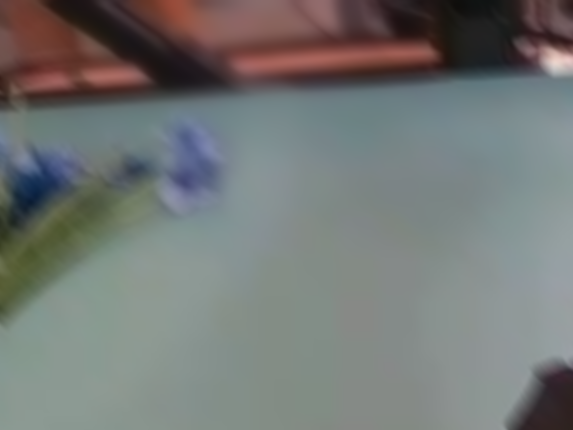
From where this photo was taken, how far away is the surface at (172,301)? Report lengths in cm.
Estimated at 37.8 cm.
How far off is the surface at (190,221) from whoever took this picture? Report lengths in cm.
I'd estimate 43.0 cm.
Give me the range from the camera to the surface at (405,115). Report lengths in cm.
About 47.0 cm.
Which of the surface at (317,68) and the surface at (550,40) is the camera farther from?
My answer is the surface at (317,68).
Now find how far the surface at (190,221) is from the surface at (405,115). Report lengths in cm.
Best guess: 13.0 cm.
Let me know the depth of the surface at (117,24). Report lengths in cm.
The depth is 49.1 cm.
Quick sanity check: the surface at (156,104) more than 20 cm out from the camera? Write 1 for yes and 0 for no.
1
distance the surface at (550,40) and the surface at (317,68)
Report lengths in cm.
About 16.1 cm apart.
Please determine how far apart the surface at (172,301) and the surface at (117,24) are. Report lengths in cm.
approx 18.2 cm
